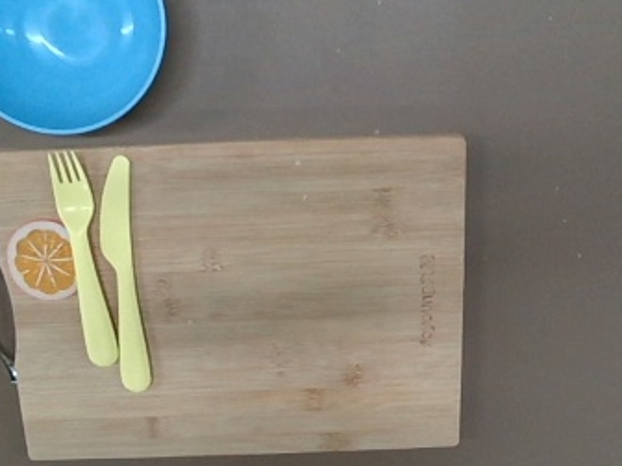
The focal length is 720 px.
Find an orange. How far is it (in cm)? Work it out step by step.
Position in the image: (39, 265)
Edges: (36, 220), (42, 298)
Size in pixels = √((42 − 36)² + (298 − 220)²) = 78 px
Physical size ≈ 5.6 cm
Depth = focal length × physical size ÷ size in pixels = 720 × 5.6 ÷ 78 = 51.7 cm
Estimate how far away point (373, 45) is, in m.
0.482
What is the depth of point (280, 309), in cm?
51.6
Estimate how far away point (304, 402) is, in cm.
53.3
